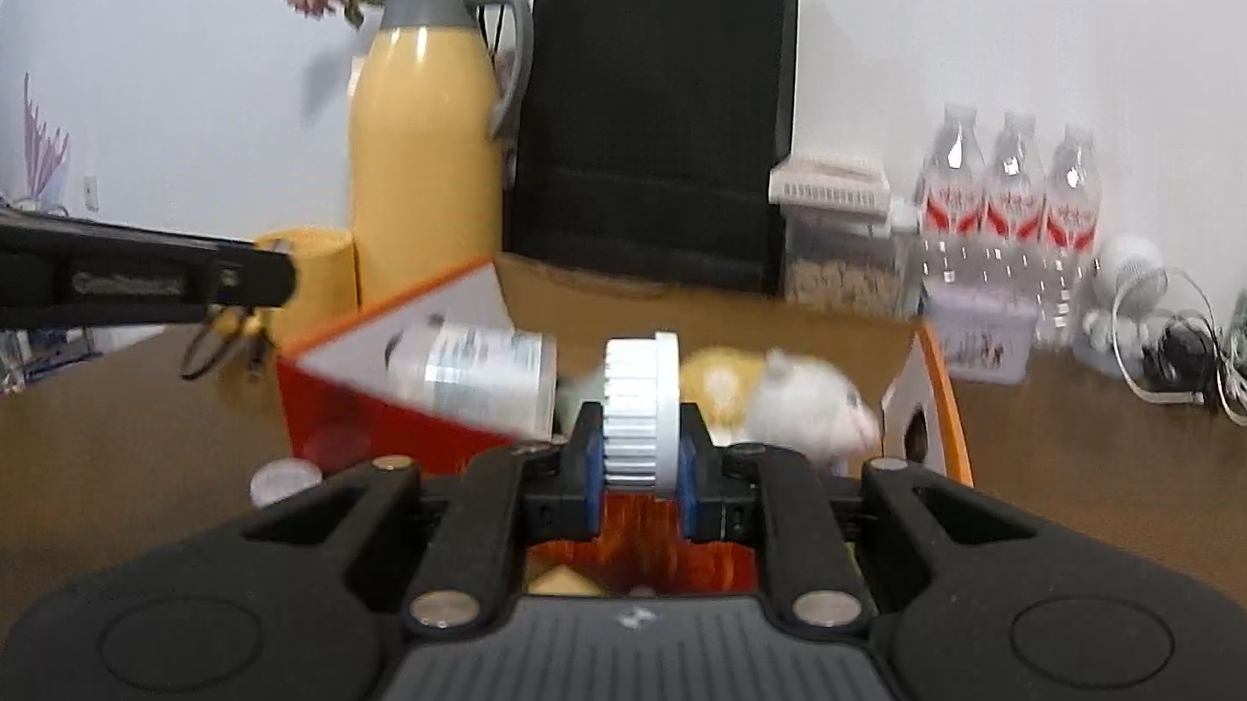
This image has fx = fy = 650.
From the camera's view, is it untrue that the white bottle cap located at x=276, y=480 is not to the left of the white ribbed cap located at x=640, y=369?
Yes
To shift a digital zoom from framing the white ribbed cap located at x=640, y=369 to framing the white bottle cap located at x=276, y=480, which horizontal direction must the view pan in the image, right or left?
Left
In a depth visualization where nearer surfaces are drawn brighter, which would appear brighter, the white ribbed cap located at x=640, y=369 or the white bottle cap located at x=276, y=480?
The white ribbed cap
